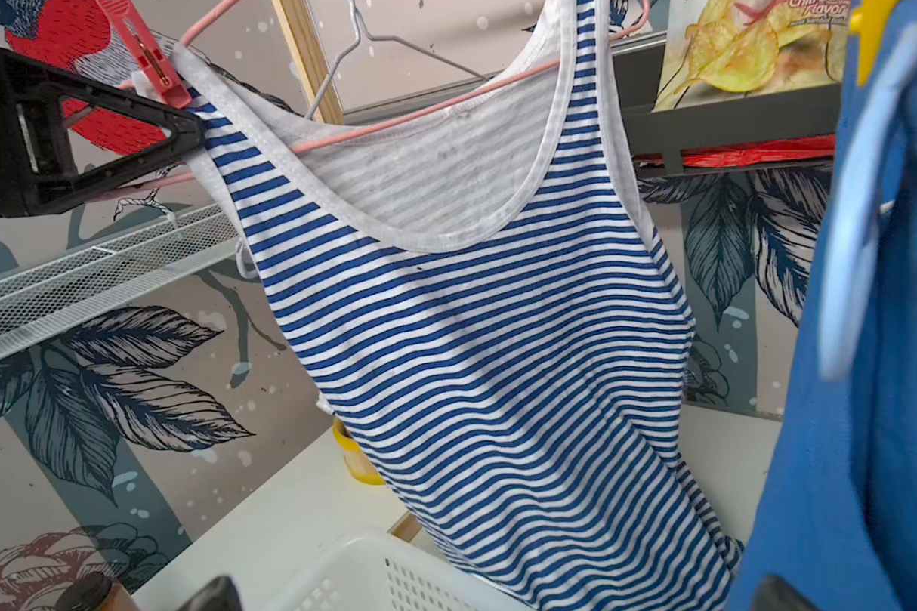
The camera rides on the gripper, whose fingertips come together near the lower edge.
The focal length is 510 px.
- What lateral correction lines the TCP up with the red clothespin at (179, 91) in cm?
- 17.0 centimeters left
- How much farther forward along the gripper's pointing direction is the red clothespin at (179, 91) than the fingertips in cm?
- approximately 22.8 centimeters
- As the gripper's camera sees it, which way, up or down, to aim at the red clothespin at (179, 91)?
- up
